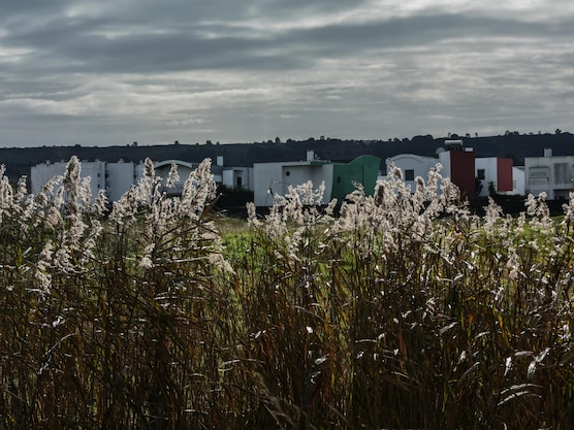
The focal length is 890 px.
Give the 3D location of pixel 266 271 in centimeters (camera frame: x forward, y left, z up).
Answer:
(467, 11, -30)

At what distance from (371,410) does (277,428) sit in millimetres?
417

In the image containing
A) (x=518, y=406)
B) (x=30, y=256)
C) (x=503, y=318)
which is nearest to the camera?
(x=518, y=406)

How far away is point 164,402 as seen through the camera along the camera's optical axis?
3.83m

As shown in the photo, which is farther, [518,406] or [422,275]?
[422,275]

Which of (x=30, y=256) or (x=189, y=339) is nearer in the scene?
(x=189, y=339)

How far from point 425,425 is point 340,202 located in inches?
2056

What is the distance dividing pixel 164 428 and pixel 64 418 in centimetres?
44

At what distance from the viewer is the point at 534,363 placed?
10.4ft

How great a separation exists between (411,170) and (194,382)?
5824 centimetres

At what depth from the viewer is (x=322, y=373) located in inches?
150

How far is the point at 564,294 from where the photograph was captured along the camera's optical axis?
15.2 ft

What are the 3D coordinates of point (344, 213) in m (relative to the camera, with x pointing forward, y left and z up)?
(6.06, -0.39, 0.01)

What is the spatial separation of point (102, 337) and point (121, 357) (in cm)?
20

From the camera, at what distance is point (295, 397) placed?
12.4 feet

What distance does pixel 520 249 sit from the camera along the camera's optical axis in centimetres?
569

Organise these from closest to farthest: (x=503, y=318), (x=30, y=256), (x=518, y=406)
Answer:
(x=518, y=406) → (x=503, y=318) → (x=30, y=256)

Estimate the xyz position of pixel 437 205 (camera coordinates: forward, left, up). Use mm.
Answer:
(5704, -962, 60)

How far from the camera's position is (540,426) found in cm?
372

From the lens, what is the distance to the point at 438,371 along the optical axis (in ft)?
12.9

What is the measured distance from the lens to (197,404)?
390 centimetres

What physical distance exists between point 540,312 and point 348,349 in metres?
0.87
